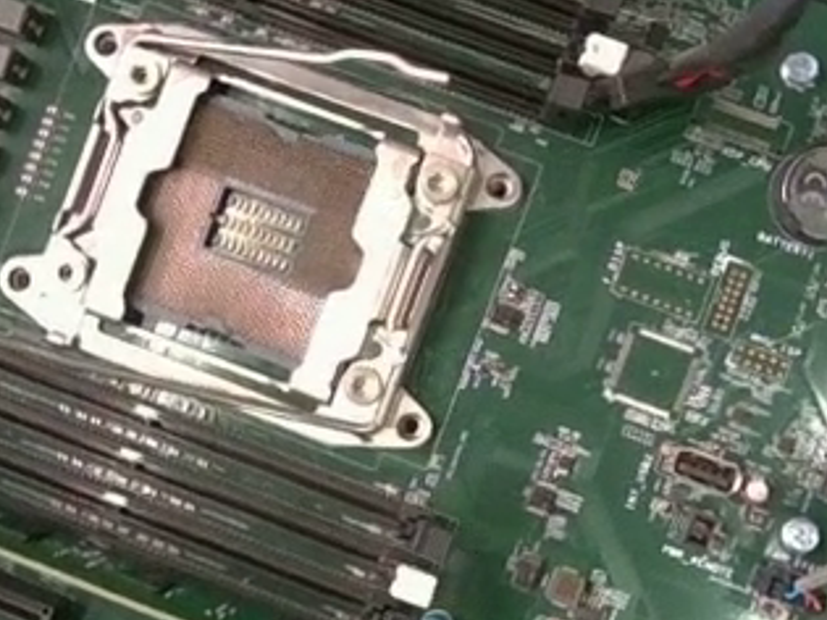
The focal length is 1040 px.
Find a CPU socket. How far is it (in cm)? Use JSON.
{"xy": [255, 235], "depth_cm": 23.0}
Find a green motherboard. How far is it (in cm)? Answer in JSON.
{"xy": [652, 379], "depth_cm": 22.7}
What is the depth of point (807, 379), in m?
0.226
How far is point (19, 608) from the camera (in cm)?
22.4
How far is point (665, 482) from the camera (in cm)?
22.7
